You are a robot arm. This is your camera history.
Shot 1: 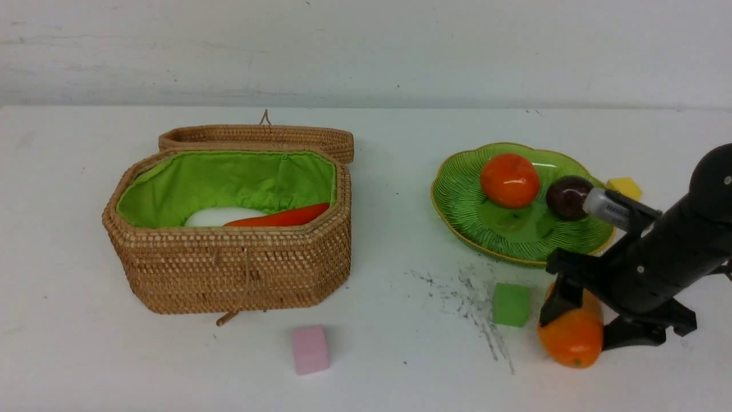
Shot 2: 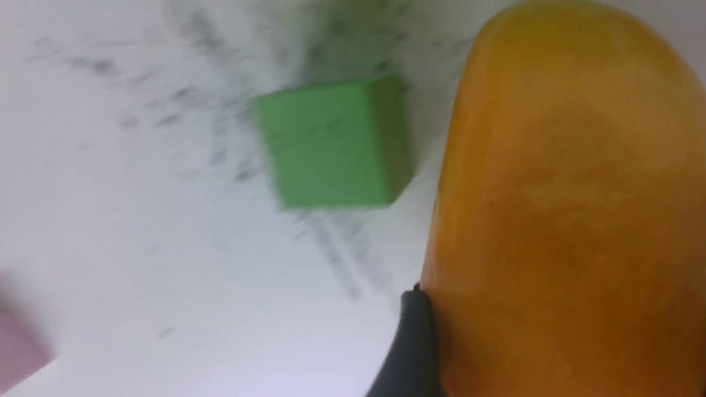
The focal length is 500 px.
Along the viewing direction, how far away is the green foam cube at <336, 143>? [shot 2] 5.3 inches
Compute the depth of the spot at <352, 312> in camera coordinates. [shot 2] 7.8 inches
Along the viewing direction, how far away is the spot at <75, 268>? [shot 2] 9.6 inches
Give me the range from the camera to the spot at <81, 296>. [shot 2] 9.8 inches
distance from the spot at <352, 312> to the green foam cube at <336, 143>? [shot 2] 3.4 inches
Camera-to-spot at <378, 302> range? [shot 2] 7.6 inches
